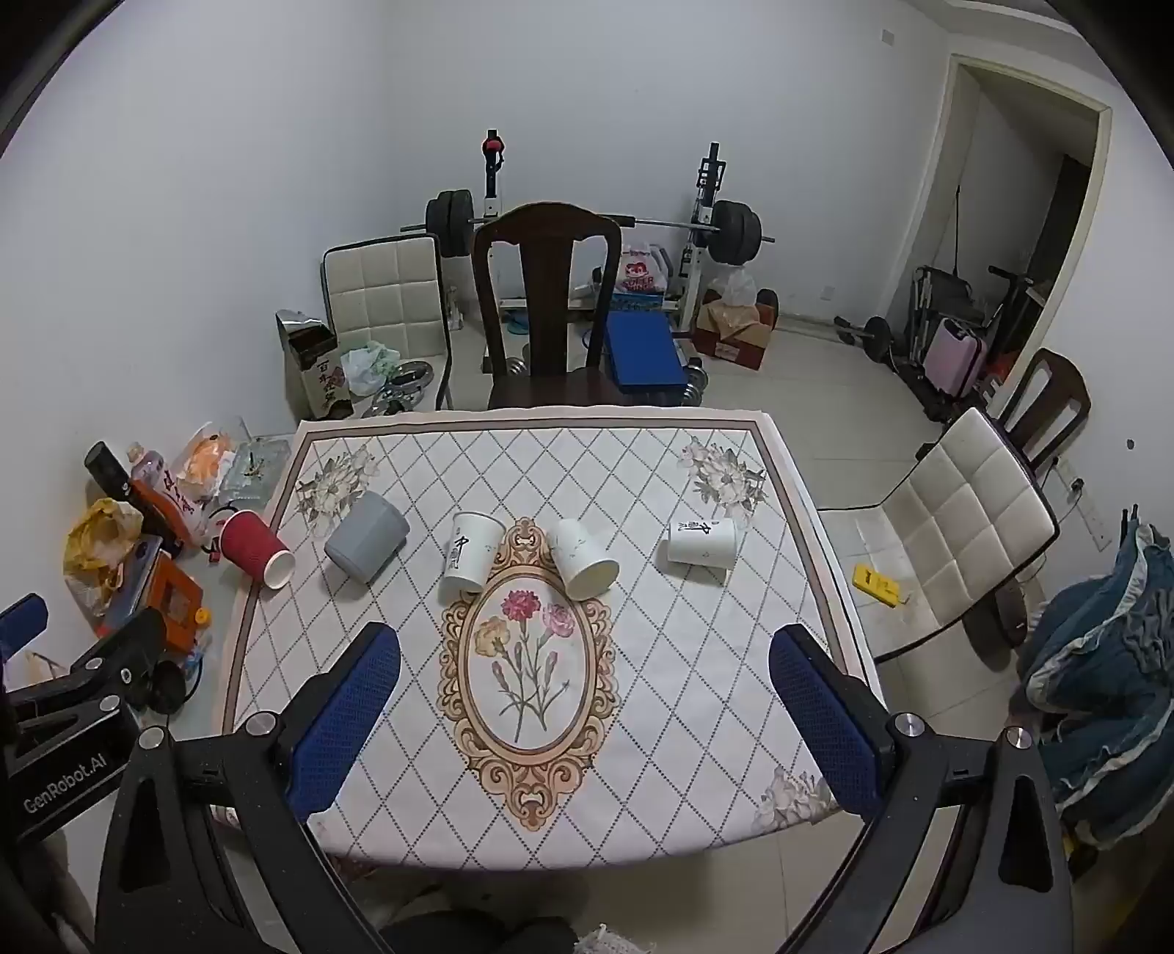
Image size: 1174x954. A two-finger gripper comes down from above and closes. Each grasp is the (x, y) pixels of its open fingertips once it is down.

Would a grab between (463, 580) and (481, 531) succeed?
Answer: No

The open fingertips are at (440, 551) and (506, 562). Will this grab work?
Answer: Yes

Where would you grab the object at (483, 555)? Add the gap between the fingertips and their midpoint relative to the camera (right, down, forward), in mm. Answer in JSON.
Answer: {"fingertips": [[444, 551], [501, 558]], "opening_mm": 77, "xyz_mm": [-142, 74, 563]}

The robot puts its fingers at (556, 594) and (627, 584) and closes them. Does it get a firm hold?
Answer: No

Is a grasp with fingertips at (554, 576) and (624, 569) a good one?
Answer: Yes

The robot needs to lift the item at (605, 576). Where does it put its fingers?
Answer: [[545, 571], [604, 542]]

